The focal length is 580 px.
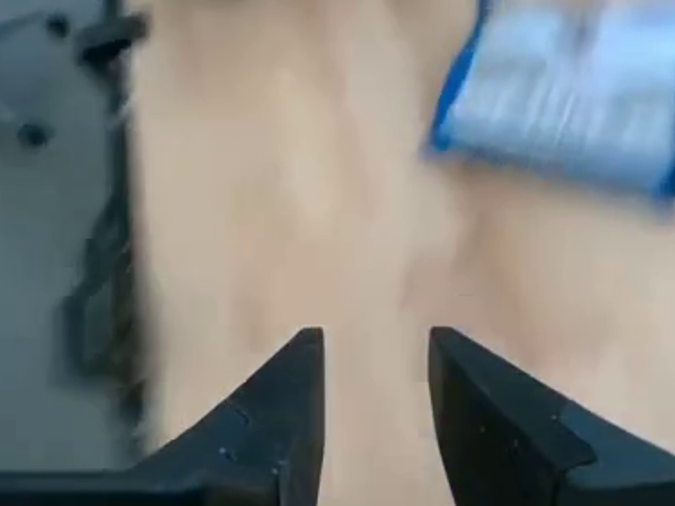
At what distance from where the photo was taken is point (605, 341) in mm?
290

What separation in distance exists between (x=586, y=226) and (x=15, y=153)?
1637 millimetres

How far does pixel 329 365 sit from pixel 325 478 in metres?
0.057

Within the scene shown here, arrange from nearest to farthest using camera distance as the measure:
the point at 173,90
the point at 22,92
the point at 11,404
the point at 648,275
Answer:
the point at 648,275
the point at 173,90
the point at 11,404
the point at 22,92

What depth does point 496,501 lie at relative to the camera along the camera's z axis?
7.6 centimetres

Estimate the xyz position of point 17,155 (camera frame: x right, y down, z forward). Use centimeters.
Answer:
(-87.8, -26.8, 156.4)

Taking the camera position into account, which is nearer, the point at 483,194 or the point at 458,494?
the point at 458,494

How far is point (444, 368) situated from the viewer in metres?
0.095

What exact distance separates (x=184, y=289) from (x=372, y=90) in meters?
0.174

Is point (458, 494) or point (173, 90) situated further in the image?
point (173, 90)

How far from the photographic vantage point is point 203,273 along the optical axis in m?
0.348

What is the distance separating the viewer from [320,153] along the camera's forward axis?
36.5cm

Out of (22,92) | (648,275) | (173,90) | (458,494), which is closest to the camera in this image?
(458,494)

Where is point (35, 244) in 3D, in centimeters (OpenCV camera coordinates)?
(-76.1, -2.1, 144.1)

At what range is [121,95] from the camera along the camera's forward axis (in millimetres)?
419

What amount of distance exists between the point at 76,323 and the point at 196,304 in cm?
7.0

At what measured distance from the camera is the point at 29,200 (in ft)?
4.917

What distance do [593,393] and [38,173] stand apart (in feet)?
5.168

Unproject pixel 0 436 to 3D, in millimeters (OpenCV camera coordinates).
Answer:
(-742, 406, 1258)

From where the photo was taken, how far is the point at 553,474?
0.199 ft

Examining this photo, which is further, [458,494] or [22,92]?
[22,92]

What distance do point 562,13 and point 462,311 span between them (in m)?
0.176

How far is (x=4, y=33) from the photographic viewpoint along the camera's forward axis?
1.724 m
